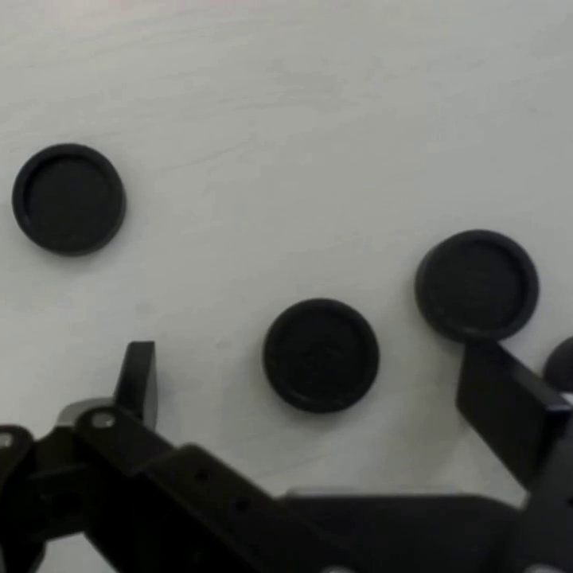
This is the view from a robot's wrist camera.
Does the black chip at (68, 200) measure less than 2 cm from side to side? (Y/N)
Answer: N
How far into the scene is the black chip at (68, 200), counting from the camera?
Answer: 163 mm
